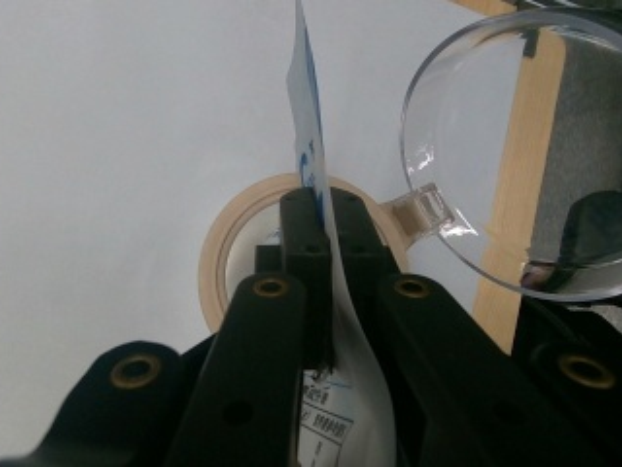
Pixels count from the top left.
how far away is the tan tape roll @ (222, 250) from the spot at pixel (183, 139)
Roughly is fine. 123 mm
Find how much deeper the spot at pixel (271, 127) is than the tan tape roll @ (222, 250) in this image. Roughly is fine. 109 mm
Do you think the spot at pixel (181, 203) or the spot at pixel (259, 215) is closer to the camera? The spot at pixel (259, 215)
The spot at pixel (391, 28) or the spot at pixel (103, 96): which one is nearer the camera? The spot at pixel (103, 96)
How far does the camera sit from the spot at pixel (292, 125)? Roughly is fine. 263 mm
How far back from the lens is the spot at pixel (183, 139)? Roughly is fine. 248 mm
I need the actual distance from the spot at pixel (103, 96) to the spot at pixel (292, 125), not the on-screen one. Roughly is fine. 113 mm
